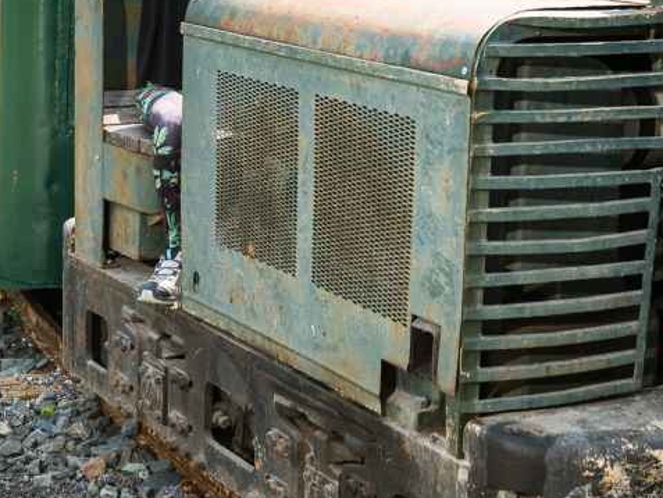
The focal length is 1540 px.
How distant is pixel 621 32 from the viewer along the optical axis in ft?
11.9

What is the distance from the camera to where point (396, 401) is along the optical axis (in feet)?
12.5

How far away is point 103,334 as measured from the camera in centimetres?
546

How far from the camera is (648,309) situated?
3672 mm

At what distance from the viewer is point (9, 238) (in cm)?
638

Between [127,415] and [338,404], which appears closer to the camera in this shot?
[338,404]

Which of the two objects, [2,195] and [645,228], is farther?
[2,195]

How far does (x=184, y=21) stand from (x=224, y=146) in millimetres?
483

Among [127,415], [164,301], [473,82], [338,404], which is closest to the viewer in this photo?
[473,82]

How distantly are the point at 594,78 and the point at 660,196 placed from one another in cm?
35

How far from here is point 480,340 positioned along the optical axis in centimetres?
354

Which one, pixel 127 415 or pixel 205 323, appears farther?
pixel 127 415

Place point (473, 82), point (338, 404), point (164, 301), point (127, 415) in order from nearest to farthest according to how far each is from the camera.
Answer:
point (473, 82)
point (338, 404)
point (164, 301)
point (127, 415)

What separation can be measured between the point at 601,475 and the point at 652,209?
623 mm

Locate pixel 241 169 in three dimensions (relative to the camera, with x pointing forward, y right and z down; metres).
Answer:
(4.40, -0.26, -0.23)

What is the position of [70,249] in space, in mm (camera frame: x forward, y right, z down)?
(5581, -936, -1)

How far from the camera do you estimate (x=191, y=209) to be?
4.67 metres

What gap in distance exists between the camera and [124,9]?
222 inches

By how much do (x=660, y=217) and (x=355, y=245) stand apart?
30.3 inches

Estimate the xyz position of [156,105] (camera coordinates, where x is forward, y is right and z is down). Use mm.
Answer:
(4987, -566, -466)

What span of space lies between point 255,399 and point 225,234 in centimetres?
48

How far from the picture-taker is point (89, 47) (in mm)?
5256

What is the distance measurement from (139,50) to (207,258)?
1072 mm
